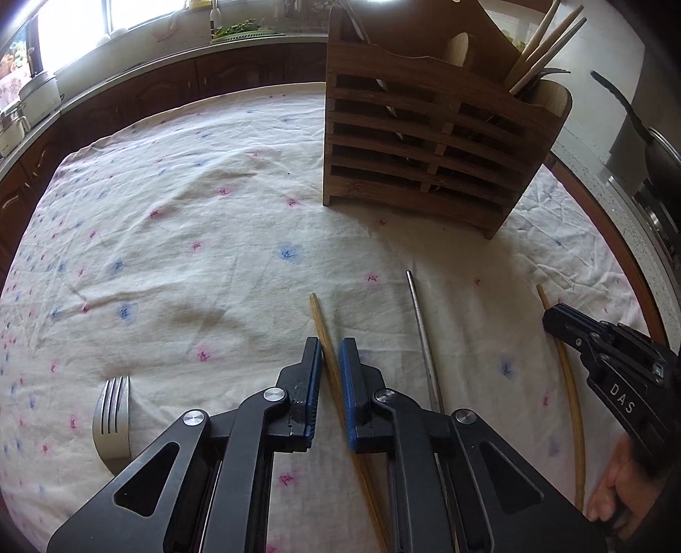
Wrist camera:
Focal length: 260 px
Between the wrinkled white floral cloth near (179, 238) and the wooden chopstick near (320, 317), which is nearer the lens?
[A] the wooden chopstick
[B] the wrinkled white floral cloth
A
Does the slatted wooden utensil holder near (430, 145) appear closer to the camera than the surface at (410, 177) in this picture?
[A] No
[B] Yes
B
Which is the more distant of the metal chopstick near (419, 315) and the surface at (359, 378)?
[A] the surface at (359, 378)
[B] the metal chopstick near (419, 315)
B
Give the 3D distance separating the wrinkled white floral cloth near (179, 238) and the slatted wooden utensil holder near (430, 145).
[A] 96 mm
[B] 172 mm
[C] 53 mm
B
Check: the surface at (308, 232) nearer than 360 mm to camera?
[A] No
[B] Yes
B
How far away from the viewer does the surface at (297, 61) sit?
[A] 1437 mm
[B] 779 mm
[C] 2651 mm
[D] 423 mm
B
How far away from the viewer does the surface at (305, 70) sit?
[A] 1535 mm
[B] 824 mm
B
